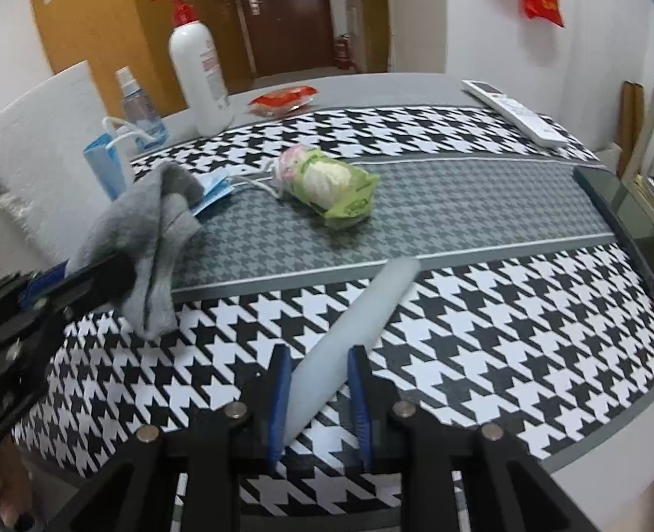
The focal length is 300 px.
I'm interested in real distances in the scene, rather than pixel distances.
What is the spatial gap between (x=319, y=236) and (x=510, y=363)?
0.437 feet

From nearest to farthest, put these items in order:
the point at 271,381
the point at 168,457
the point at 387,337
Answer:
the point at 168,457
the point at 271,381
the point at 387,337

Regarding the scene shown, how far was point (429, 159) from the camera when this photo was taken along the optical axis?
0.761 ft

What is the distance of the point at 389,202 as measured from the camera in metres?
0.199

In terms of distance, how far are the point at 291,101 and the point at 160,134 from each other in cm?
18.8

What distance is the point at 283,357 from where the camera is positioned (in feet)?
0.349

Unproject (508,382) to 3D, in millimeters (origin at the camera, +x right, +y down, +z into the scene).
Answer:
(88, 55, 114)

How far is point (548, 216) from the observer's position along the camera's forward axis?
18.0 cm

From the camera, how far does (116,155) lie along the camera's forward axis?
0.143 metres

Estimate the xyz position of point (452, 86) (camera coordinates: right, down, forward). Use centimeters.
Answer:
(19.4, -27.7, 36.6)

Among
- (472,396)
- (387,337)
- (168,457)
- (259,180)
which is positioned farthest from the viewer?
(259,180)

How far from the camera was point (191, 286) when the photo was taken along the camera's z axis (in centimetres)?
17.1

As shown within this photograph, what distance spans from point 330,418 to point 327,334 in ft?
0.126

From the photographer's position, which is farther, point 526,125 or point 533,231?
point 526,125

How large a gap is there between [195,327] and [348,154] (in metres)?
0.185

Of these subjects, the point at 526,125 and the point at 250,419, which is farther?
the point at 526,125

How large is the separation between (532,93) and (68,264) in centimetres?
171.9

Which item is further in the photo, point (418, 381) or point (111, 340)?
point (111, 340)

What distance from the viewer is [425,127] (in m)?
0.273

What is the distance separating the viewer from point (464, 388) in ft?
0.385

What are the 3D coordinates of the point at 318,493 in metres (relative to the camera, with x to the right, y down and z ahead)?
(-0.003, 0.093, 0.096)

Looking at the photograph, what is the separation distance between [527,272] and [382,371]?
0.110 metres

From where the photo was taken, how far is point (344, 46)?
9.031 feet
